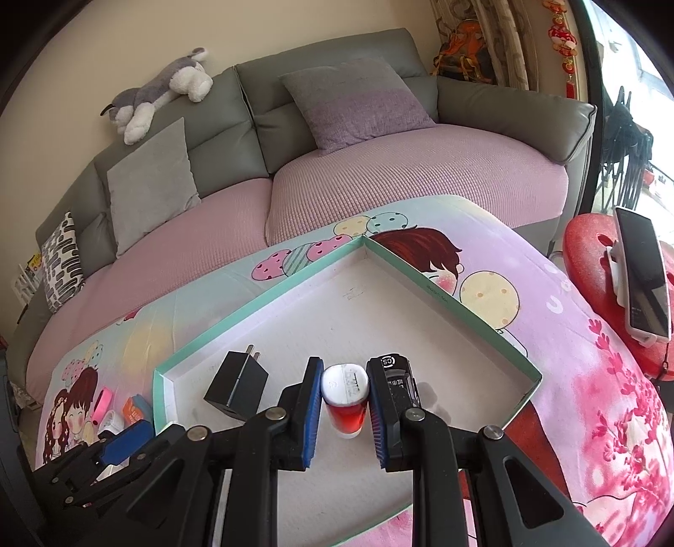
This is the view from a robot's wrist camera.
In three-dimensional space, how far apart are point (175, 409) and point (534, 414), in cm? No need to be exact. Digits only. 34
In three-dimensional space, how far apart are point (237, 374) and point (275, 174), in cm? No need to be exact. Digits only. 84
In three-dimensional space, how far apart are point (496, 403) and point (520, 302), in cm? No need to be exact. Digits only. 10
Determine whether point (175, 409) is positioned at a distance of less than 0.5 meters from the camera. Yes
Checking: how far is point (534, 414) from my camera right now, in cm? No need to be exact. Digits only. 14
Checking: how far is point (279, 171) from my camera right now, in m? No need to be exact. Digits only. 0.81
